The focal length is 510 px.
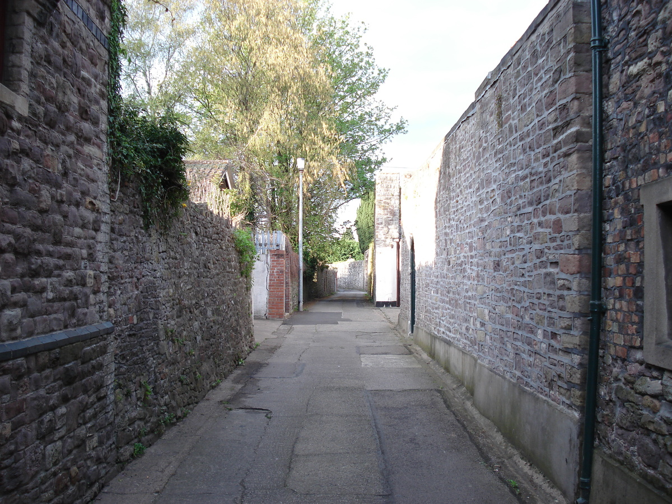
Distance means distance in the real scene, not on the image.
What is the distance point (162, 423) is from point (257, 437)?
1.03 metres

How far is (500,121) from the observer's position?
19.9 feet

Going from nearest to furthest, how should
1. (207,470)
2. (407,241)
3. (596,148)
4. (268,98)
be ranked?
(596,148)
(207,470)
(407,241)
(268,98)

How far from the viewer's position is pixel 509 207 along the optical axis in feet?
18.6

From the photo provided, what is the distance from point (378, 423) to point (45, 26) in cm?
504

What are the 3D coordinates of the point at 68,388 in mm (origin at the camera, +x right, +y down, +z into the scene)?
(-1917, 975, 3676)

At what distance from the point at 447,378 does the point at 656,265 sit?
5.73 metres

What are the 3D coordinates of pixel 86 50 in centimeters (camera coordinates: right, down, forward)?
(-196, -159, 404)

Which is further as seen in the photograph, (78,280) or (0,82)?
(78,280)

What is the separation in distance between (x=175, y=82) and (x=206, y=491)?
19044 millimetres

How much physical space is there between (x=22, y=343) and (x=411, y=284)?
1137cm

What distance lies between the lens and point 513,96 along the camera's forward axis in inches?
222

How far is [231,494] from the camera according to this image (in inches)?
162

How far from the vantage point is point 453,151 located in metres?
8.72

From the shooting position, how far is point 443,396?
739 centimetres

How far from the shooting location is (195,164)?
48.4ft

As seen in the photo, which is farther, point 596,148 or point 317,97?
point 317,97

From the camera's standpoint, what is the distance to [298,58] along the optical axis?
19469 mm

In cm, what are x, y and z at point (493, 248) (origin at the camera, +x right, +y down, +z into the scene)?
(192, -4, 627)

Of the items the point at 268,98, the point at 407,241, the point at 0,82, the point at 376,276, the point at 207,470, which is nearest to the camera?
the point at 0,82

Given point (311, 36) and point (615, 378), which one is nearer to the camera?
point (615, 378)

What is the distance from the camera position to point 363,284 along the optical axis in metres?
48.4

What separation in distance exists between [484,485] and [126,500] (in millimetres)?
2902
